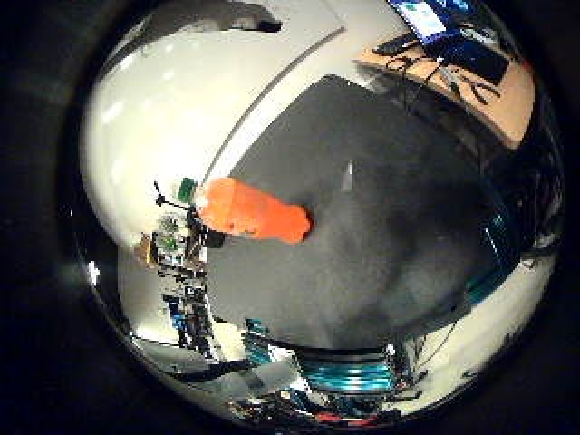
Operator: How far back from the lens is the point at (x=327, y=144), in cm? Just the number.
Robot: 32.4
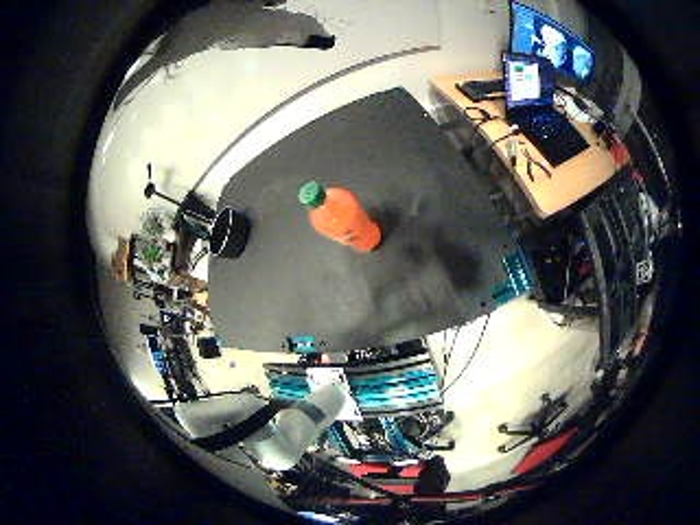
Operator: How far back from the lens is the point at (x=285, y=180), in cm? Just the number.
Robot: 55.7
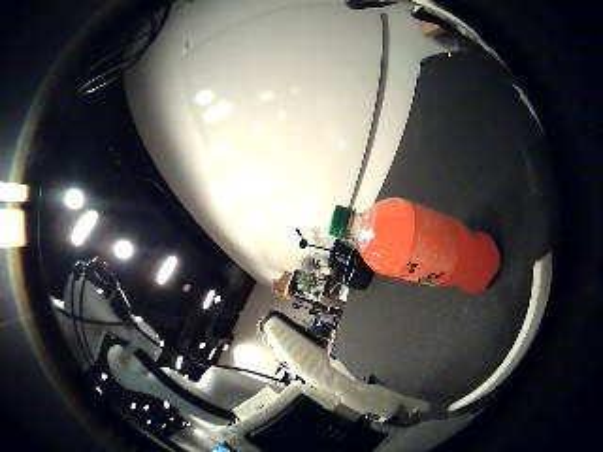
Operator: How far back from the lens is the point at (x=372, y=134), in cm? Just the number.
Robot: 60.5
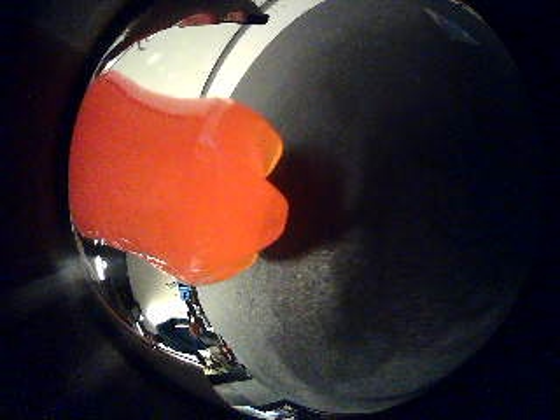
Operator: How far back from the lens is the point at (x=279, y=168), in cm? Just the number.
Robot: 6.2
